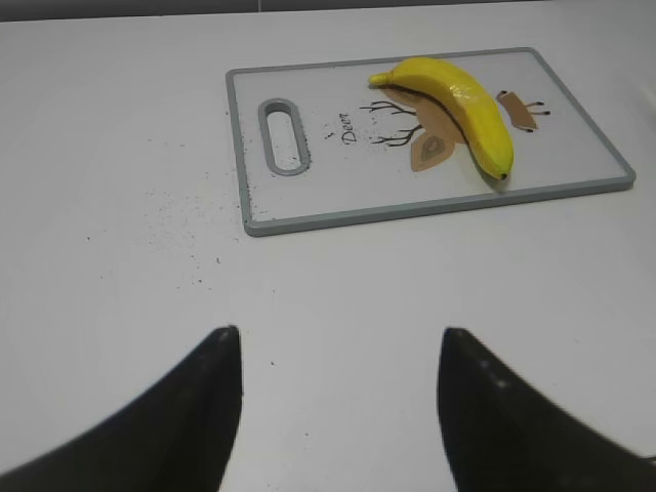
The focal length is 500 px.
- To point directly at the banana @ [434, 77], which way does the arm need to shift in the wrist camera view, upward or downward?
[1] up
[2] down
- 1
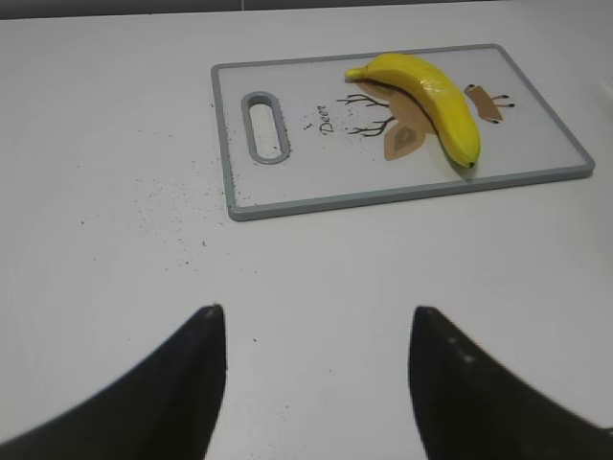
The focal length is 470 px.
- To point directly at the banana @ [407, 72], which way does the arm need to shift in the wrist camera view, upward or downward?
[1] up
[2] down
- 1
